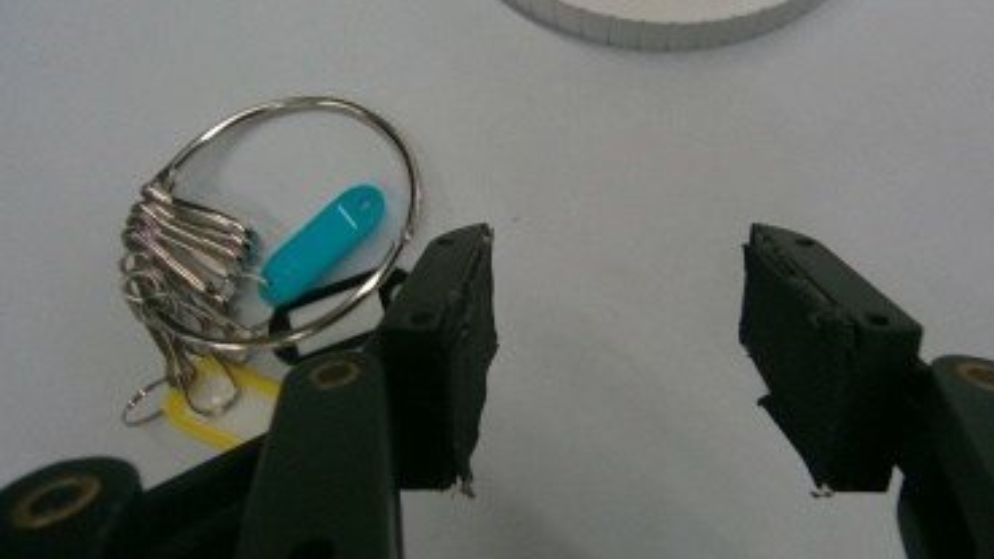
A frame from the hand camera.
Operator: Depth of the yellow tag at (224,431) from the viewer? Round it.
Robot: 7 in
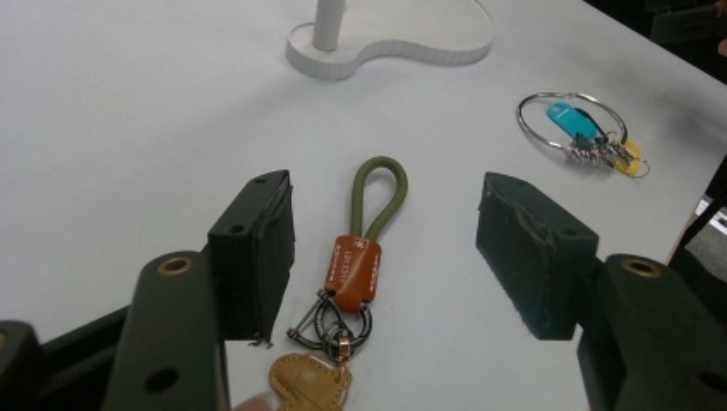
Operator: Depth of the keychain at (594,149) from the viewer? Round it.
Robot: 12 in
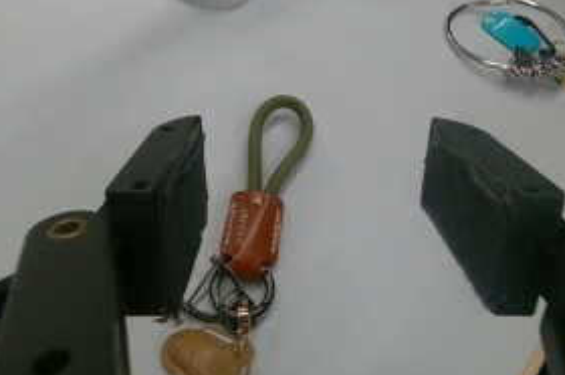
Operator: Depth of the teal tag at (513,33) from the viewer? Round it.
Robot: 13 in
